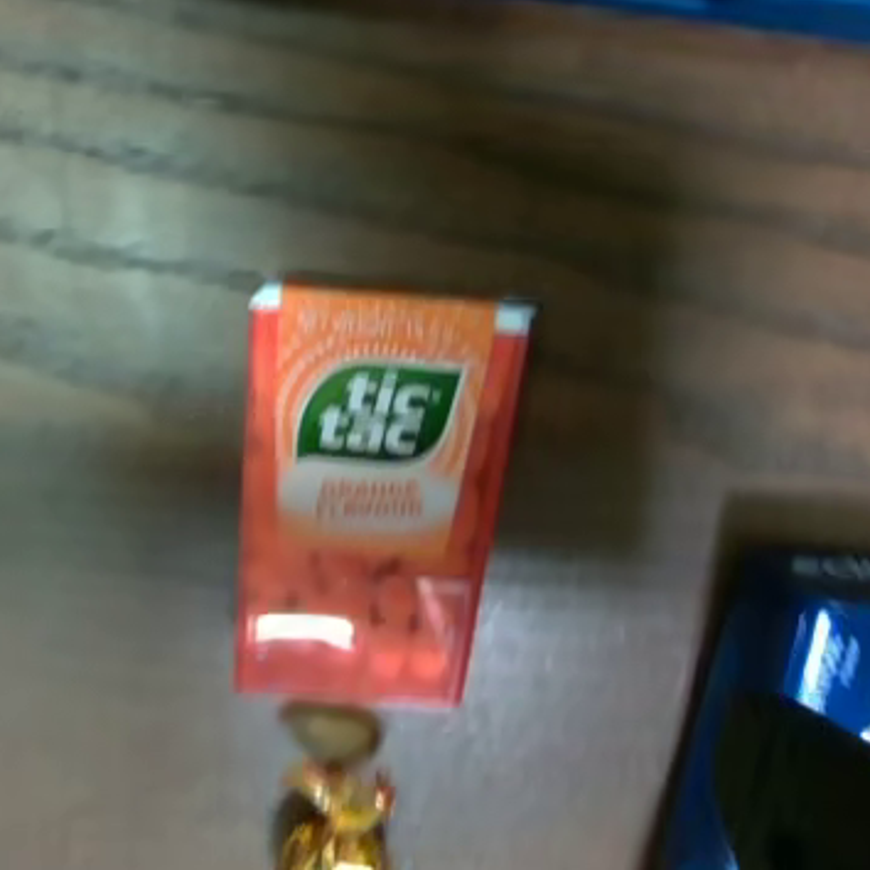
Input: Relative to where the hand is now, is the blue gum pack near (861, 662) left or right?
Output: Right!
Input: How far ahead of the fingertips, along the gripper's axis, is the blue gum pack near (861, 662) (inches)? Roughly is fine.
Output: 1 in forward.
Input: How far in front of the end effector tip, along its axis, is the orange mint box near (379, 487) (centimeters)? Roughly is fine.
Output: 3 cm or so.
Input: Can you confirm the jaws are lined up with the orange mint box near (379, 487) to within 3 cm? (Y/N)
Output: Y
